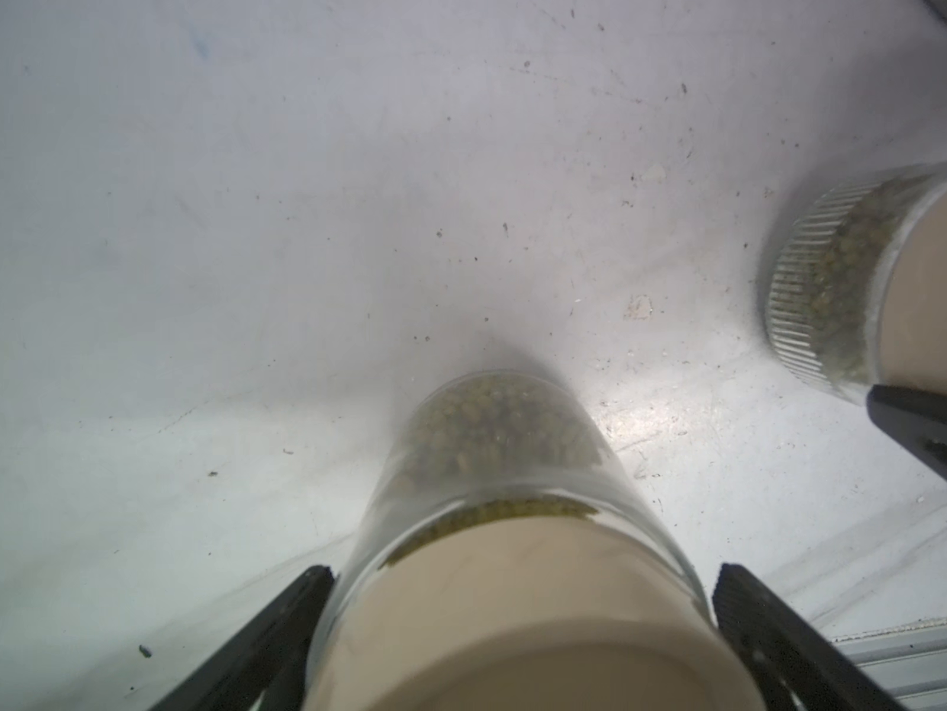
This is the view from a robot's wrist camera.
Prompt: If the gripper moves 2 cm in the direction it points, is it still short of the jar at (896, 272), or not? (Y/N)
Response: Y

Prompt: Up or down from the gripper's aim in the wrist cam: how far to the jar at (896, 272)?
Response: It's 6 cm up.

